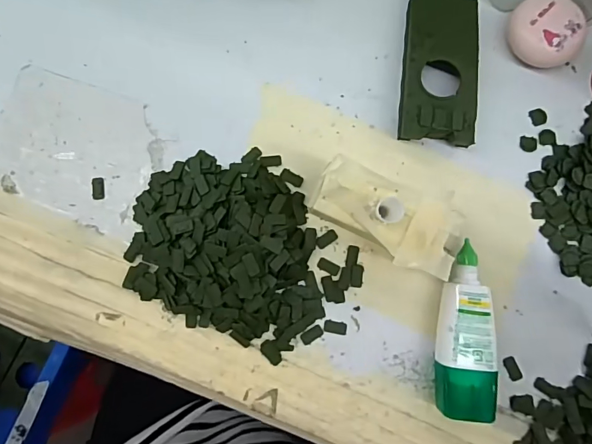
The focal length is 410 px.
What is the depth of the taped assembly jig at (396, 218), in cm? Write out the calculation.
Endpoints: (316, 186), (459, 250)
Actual size ≈ 9.5 cm
Apparent size = √((459 - 316)² + (250 - 186)²) = 157 px
Depth = focal length · actual size / apparent size = 410 · 9.5 / 157 = 24.8 cm
